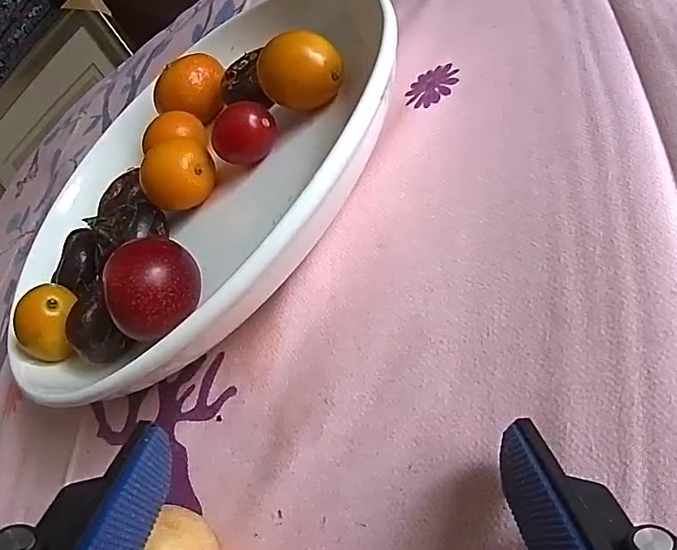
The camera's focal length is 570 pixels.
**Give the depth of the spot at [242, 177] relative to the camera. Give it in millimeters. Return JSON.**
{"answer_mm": 261}

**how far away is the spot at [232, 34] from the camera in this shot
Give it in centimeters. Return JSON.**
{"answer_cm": 33.3}

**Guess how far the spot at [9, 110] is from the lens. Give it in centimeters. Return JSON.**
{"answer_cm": 120.8}

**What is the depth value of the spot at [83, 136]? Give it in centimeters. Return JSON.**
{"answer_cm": 51.9}

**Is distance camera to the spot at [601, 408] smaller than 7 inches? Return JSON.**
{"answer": true}

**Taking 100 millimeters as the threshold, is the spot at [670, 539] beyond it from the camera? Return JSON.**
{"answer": false}

